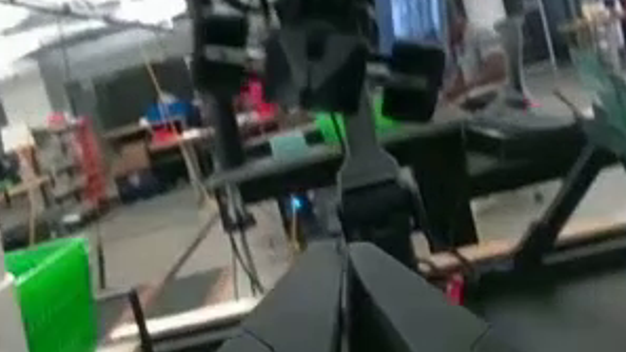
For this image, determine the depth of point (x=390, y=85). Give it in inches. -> I'd estimate 20in.
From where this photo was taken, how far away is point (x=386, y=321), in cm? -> I'd estimate 8cm.
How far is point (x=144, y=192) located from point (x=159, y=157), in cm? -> Just about 25cm.
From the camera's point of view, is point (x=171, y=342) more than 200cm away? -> no
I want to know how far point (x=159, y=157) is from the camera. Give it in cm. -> Approximately 439cm.
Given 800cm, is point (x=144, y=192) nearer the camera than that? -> yes
